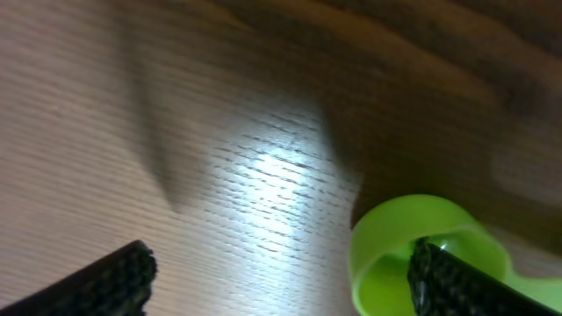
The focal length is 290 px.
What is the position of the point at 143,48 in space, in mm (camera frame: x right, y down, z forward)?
(-41, -32, 83)

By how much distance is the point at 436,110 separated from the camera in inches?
3.26

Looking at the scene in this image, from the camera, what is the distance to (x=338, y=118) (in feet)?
0.285

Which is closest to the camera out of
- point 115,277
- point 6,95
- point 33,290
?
point 115,277

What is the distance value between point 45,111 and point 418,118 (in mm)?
123

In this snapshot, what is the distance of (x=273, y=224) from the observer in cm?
10.9

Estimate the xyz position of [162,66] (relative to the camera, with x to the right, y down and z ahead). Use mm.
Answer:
(-36, -28, 85)

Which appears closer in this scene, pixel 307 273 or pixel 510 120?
pixel 510 120

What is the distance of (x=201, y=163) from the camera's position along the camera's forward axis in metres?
0.100

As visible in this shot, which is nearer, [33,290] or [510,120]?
[510,120]

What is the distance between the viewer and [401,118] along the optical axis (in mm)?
85

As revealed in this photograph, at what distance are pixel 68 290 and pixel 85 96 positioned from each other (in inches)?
2.39

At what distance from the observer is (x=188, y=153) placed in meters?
0.098

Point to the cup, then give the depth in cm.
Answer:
(371,249), 8.4 cm

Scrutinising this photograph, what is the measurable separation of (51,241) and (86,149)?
59 mm

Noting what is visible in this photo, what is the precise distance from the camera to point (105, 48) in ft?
0.277

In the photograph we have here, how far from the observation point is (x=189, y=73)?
8.5cm

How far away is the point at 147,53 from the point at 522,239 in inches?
5.50
